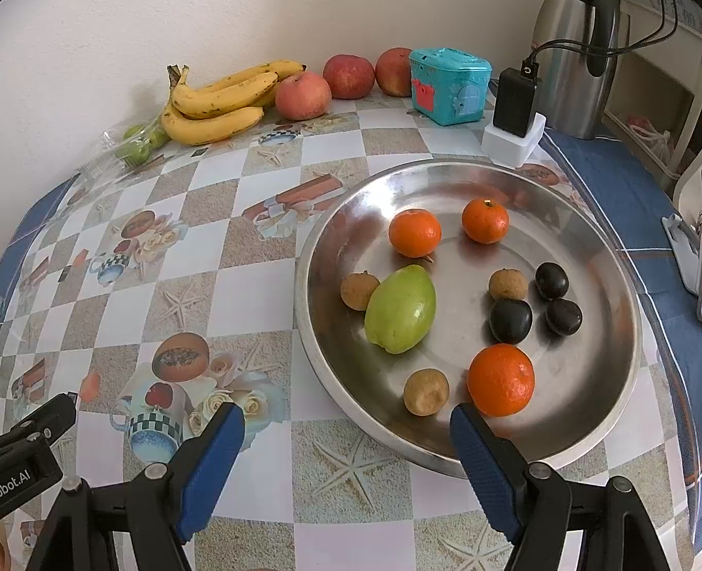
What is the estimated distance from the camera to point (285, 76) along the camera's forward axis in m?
0.374

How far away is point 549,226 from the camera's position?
221 mm

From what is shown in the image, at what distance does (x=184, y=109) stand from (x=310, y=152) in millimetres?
218

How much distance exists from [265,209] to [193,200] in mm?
98

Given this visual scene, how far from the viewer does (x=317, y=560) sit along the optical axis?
0.402ft

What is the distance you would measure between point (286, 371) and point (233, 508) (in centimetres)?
9.4

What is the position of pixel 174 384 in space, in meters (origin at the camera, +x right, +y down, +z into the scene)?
(-0.125, 0.067, 0.191)

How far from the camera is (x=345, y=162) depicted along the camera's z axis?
0.303 m

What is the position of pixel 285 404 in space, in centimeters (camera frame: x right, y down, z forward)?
(-4.0, 7.1, 17.8)

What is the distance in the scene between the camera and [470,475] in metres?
0.084

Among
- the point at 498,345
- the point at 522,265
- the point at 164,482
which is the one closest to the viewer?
the point at 164,482

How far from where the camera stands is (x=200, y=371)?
0.195 meters

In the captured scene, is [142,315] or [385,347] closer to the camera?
[385,347]

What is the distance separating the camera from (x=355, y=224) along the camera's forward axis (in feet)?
0.754

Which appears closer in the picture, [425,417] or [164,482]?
[164,482]

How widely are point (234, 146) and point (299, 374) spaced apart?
1.017 feet

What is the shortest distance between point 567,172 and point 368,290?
28.4 cm

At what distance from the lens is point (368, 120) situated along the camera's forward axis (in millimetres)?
354

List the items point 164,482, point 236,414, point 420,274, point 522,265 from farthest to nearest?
point 522,265 → point 420,274 → point 236,414 → point 164,482

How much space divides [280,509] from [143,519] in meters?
0.122

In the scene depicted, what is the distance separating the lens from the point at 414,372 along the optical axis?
166 millimetres

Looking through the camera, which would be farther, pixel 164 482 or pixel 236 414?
pixel 236 414

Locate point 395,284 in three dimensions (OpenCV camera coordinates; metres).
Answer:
(0.025, -0.001, 0.178)
